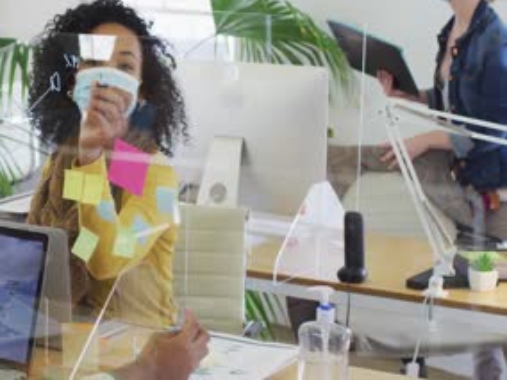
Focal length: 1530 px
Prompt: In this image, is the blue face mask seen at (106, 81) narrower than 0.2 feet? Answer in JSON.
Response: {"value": false}

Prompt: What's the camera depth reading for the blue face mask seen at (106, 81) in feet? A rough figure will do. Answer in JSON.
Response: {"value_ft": 12}

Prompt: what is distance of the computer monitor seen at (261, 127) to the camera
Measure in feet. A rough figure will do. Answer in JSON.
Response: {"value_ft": 14}

